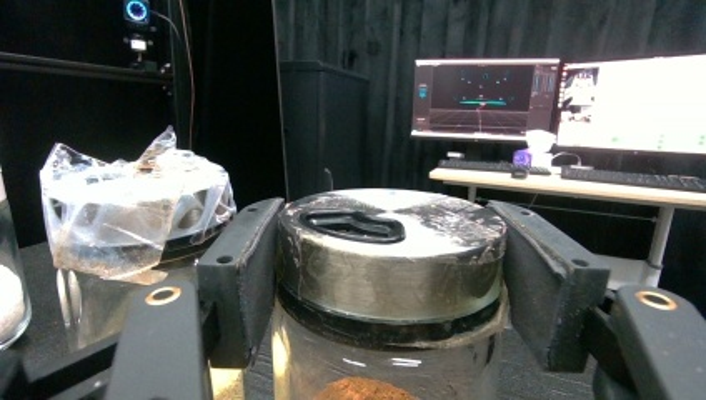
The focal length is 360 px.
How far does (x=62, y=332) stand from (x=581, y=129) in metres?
1.725

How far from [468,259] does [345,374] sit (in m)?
0.034

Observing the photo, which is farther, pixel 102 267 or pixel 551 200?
pixel 551 200

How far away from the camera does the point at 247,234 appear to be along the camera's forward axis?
7.8cm

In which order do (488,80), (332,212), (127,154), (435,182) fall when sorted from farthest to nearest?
(435,182), (488,80), (127,154), (332,212)

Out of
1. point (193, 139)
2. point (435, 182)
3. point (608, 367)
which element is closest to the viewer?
point (608, 367)

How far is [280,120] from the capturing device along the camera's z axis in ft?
4.491

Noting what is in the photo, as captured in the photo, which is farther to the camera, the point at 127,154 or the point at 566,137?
the point at 566,137

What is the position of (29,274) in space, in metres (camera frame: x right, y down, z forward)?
(-0.256, 0.059, 0.284)

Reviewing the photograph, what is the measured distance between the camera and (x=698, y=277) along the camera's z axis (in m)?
1.494

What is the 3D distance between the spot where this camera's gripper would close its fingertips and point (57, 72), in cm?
127.8

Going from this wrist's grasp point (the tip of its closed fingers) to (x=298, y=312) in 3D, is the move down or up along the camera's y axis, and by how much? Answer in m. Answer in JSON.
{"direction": "down", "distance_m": 0.017}

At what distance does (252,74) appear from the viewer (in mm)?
1343

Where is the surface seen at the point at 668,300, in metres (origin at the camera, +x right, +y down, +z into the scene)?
(0.054, 0.017, 0.061)

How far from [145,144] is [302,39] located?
1.229m

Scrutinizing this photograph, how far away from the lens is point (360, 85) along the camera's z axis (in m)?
1.898

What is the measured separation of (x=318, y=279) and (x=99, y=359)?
40mm

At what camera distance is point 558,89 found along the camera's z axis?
1510 millimetres

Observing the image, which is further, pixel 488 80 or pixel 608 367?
pixel 488 80

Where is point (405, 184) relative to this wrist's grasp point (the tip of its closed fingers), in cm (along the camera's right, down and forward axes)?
(29.5, -9.6, 196.4)

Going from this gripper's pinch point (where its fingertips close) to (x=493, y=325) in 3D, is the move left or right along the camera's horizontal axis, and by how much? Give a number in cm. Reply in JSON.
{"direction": "right", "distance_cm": 2.2}

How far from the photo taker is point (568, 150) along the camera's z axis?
154.1 centimetres

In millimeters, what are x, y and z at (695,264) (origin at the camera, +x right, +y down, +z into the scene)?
(1422, 267, 1492)

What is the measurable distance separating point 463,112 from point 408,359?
1.697 metres

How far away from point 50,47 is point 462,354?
136.3cm

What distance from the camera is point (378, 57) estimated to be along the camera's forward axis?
2.016 m

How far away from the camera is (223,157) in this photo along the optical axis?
145.5 cm
